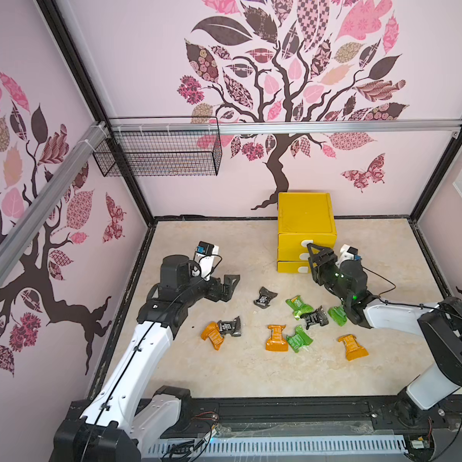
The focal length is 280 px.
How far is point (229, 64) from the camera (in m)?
0.829
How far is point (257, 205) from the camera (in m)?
1.234
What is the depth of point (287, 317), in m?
0.940
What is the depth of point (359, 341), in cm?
88.5
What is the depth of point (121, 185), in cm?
107.4
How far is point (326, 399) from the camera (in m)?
0.787
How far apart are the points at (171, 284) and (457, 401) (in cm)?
84.5
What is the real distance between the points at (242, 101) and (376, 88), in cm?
42.8
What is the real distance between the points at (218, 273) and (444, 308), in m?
0.748
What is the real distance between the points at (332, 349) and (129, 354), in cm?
60.4
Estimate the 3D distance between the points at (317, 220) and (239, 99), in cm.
46.8
